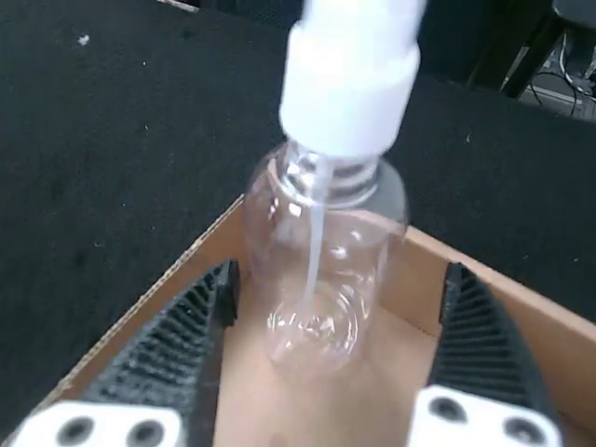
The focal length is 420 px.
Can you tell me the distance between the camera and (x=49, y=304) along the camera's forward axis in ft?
0.606

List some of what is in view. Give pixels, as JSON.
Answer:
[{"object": "clear bottle", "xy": [321, 264]}]

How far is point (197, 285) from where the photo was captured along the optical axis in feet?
0.358

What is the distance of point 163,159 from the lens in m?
0.228

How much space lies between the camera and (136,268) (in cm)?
19.4

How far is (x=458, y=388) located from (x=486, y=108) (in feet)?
0.698

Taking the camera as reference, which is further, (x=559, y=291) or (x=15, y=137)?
(x=15, y=137)

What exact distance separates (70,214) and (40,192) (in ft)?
0.077

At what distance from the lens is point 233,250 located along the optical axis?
164mm

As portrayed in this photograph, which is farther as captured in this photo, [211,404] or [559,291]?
[559,291]

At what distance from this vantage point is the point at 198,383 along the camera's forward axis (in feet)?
0.282

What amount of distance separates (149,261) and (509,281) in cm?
14.8

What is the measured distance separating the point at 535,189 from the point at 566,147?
0.127 ft

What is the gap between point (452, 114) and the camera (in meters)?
0.250

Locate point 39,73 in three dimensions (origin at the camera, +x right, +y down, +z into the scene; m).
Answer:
(-0.161, -0.094, 0.271)

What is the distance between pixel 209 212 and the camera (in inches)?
8.23

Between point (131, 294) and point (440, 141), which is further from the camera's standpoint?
point (440, 141)

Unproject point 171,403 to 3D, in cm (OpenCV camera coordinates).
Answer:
(-2.2, 3.4, 7.9)
